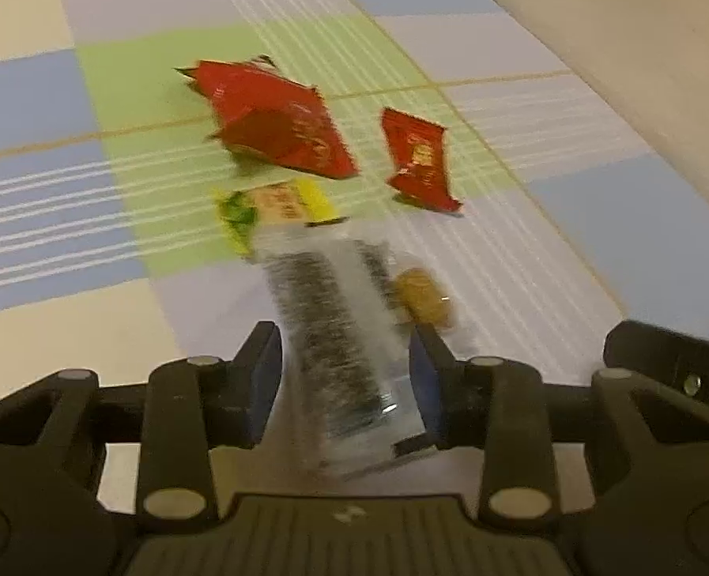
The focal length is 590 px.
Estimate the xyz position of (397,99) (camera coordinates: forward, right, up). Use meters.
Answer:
(0.292, 0.023, 0.097)

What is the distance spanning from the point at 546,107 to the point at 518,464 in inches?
11.57

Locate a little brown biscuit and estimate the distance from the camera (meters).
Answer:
[424, 297], 0.196 meters

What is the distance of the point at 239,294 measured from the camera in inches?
8.14

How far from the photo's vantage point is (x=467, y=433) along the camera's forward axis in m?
0.103

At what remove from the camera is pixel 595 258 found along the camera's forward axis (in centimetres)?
25.9

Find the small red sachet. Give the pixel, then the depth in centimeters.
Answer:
(421,160), 24.1 centimeters

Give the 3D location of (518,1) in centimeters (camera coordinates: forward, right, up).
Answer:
(38.0, 12.1, 20.3)

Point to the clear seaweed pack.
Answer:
[341, 333]

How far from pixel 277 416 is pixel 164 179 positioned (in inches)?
4.25

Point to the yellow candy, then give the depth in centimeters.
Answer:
[273, 206], 21.7 centimeters

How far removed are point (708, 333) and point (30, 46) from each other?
37.0cm

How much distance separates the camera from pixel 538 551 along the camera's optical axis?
5.7cm

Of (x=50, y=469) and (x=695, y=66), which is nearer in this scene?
(x=50, y=469)

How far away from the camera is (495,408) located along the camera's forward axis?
0.091 meters

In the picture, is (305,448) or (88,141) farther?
(88,141)

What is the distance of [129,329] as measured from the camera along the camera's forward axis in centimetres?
18.8

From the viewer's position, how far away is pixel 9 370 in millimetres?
168

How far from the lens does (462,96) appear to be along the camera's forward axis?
1.012 feet

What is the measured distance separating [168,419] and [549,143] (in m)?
0.274

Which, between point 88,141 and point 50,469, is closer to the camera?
point 50,469

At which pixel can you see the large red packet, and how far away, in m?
[277, 119], 0.221 m
